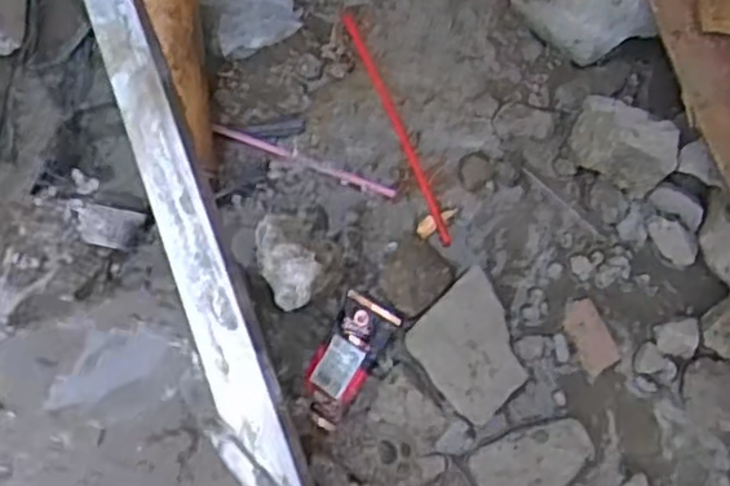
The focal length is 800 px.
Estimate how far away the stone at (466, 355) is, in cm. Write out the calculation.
Endpoints: (437, 300), (514, 392)
True size ≈ 10.1 cm
Size in pixels = √((514 − 437)² + (392 − 300)²) = 120 px
Distance from the camera = focal length × true size ÷ size in pixels = 800 × 10.1 ÷ 120 = 67.3 cm
